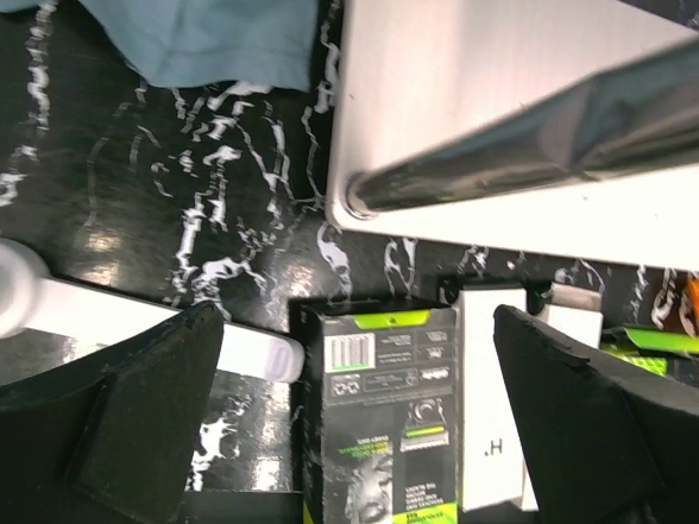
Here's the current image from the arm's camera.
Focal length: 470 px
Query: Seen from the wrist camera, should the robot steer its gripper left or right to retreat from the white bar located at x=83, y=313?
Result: right
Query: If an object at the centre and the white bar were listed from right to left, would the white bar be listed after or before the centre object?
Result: after
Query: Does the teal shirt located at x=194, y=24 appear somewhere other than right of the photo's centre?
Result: yes
